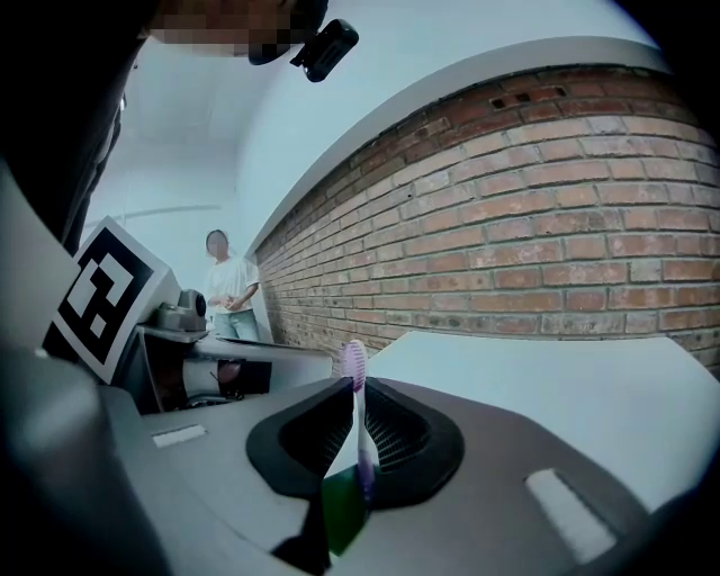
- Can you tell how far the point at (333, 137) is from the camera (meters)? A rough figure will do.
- That's 0.44 meters.
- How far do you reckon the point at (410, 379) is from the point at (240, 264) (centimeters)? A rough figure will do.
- It's about 147 centimeters.
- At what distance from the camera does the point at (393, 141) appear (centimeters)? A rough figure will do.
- About 45 centimeters from the camera.
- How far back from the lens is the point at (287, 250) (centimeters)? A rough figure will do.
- It's roughly 110 centimeters from the lens.
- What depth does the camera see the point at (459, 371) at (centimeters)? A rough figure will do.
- Roughly 29 centimeters from the viewpoint.
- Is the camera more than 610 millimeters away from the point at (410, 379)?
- no
